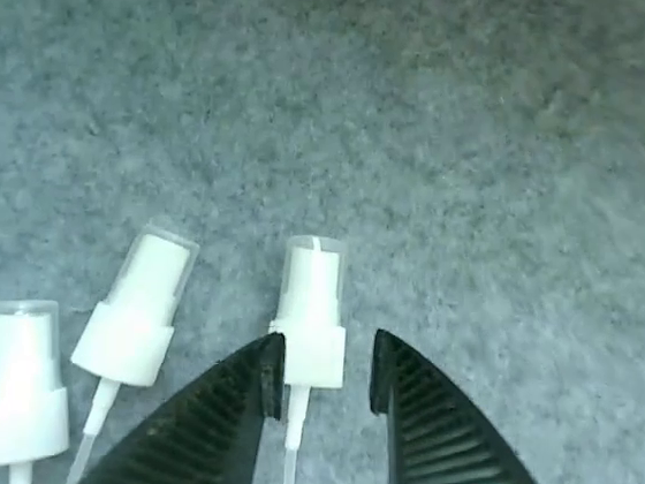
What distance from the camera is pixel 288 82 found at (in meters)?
0.168

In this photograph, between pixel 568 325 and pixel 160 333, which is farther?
pixel 568 325

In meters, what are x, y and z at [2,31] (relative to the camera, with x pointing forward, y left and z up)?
(0.165, 0.100, 0.066)

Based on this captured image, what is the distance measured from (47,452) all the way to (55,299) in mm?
44

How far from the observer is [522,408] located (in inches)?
6.32

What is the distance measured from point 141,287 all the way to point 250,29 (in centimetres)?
8.9

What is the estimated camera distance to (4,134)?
16.1cm

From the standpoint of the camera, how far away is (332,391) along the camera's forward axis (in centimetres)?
15.8

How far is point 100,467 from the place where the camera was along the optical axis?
0.081m

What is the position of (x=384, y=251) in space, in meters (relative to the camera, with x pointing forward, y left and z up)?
(0.164, -0.019, -0.003)

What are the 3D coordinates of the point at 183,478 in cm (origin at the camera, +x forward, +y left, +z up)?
(8.1, 2.2, -3.7)

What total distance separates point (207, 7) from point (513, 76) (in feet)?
0.334

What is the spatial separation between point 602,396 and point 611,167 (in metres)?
0.074

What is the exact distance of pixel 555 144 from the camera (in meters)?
0.171

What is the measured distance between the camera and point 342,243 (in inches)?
6.43

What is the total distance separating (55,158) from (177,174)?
37 mm

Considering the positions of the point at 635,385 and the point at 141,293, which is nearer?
the point at 141,293

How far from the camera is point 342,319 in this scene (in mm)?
161

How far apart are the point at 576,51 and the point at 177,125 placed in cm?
13.3

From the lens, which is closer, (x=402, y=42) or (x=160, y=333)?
(x=160, y=333)

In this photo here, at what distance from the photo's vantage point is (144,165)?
0.163 meters
